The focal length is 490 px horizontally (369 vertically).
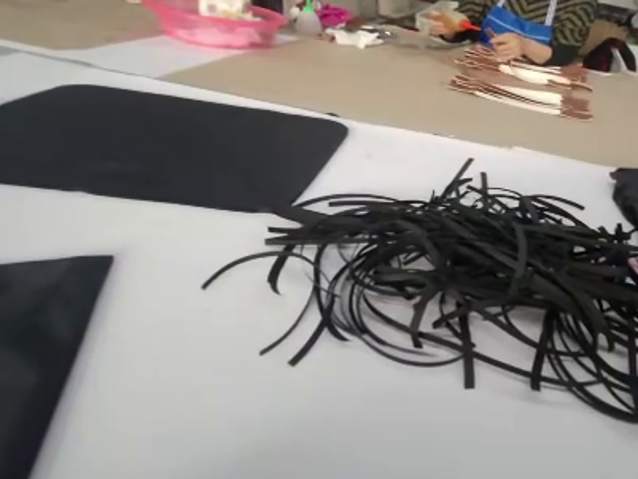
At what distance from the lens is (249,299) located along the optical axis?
0.535 meters

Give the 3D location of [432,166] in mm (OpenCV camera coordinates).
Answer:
(163, -142, 738)

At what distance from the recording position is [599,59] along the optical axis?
173.9 cm

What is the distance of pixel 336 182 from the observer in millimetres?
692

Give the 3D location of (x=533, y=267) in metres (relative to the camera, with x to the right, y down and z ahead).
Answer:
(0.201, 0.042, 0.462)

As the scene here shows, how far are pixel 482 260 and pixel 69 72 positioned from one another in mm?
829

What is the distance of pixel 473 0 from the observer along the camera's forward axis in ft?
4.419

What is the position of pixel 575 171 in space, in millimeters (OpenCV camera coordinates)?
(417, -144, 753)

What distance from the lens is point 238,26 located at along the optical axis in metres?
1.167

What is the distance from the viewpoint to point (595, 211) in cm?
65.1

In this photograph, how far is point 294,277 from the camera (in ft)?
1.823

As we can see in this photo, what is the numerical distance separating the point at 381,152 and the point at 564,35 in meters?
0.971

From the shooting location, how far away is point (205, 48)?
3.845 ft

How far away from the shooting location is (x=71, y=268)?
22.93 inches
